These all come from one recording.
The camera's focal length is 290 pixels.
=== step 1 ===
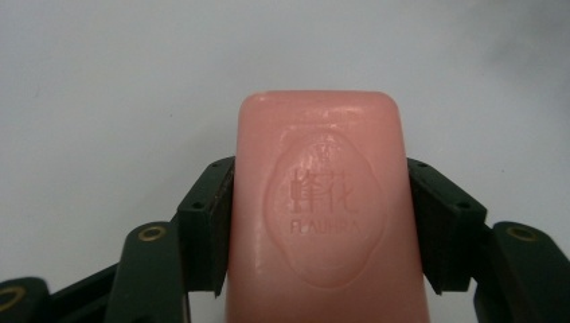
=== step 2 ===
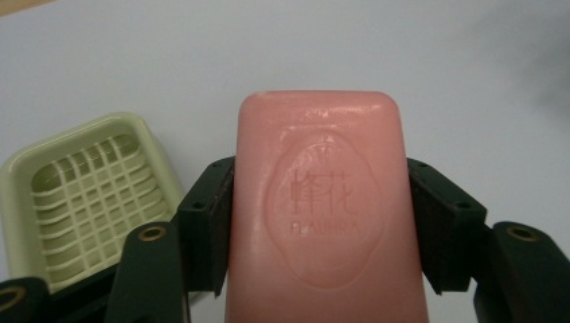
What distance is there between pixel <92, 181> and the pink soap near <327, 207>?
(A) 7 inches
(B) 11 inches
A
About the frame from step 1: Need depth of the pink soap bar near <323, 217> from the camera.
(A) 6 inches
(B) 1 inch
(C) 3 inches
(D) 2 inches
C
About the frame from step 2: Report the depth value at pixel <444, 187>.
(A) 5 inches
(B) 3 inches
B
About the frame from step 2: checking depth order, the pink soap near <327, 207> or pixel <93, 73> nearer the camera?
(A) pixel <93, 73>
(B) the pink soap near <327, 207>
B
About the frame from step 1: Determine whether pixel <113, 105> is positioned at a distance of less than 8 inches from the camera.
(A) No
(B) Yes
B
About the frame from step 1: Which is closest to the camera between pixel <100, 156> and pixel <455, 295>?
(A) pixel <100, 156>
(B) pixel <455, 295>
B
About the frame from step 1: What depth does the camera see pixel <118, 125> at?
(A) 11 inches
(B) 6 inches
B
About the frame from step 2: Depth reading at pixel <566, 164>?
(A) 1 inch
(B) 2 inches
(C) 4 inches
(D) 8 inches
D
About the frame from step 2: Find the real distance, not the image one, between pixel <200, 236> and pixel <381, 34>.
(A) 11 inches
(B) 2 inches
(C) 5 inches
A
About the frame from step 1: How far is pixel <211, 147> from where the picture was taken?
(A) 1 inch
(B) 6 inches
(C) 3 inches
B
